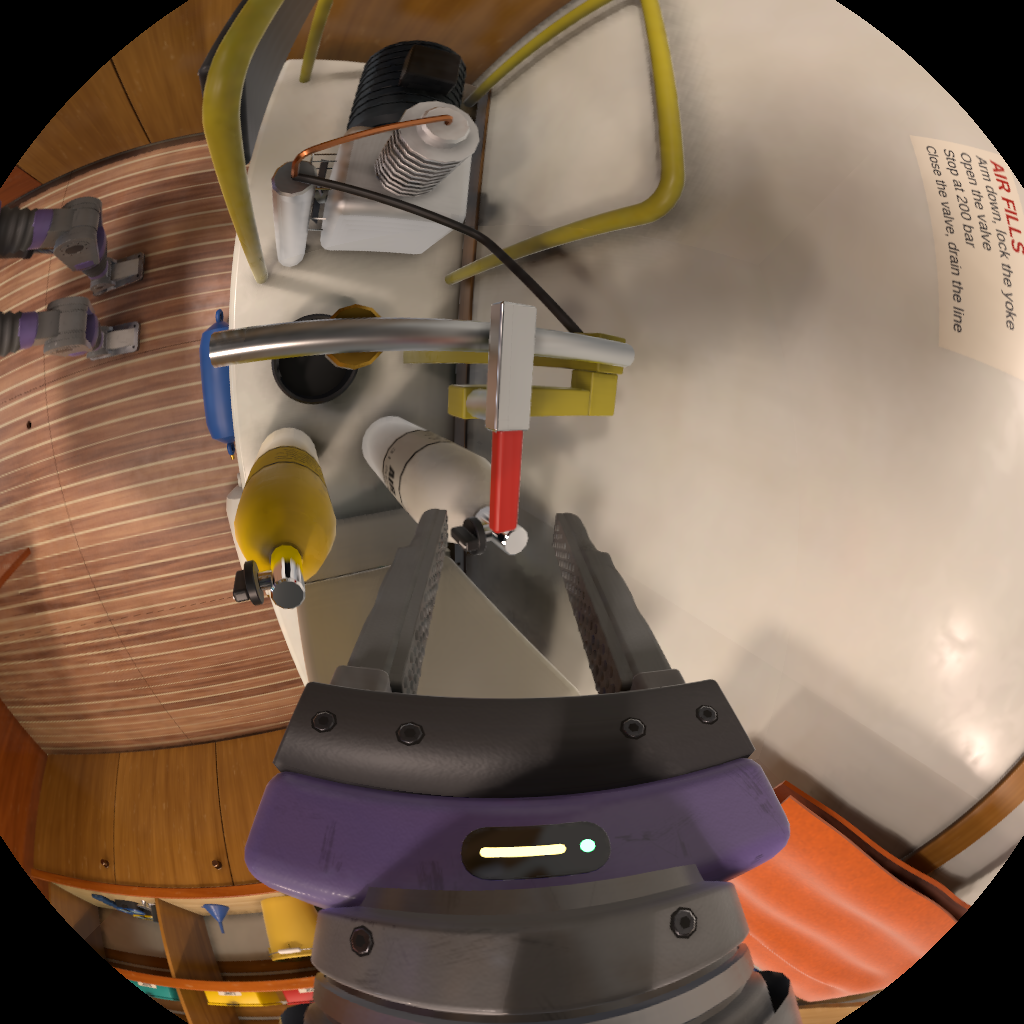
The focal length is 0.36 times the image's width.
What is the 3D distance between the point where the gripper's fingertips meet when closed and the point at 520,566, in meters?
0.466

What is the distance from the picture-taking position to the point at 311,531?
0.291 m

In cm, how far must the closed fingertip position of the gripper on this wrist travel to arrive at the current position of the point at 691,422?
24.6

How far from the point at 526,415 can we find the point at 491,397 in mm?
22

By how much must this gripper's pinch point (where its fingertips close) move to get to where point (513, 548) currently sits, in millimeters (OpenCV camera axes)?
(6, 26, 164)

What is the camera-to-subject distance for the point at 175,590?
806mm

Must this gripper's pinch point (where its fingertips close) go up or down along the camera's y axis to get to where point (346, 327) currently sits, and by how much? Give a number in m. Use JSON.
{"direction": "up", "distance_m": 0.095}

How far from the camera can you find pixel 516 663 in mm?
370

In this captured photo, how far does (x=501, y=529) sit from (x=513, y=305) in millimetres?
122

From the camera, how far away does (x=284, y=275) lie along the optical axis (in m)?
0.446

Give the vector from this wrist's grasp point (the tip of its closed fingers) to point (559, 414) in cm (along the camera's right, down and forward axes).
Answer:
(3.9, -7.7, 8.4)

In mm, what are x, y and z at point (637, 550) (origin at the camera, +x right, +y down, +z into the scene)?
(144, 44, 400)

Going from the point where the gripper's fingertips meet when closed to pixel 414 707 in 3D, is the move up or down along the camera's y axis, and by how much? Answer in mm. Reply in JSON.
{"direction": "down", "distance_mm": 26}

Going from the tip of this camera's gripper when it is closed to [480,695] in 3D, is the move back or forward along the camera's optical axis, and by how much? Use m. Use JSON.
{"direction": "forward", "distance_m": 0.158}

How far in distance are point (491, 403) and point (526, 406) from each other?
19 mm

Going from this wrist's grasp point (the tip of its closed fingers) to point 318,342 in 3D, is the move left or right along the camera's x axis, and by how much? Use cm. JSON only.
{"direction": "left", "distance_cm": 8.6}

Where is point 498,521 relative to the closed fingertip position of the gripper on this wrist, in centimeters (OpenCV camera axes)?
(-0.3, -0.2, 3.7)

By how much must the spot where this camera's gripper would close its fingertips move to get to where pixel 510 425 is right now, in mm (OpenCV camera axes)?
(4, -52, 18)

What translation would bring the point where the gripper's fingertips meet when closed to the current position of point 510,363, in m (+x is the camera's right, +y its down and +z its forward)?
(0.004, -0.081, 0.004)

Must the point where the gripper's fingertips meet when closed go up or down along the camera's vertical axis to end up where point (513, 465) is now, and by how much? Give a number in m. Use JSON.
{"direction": "up", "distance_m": 0.032}
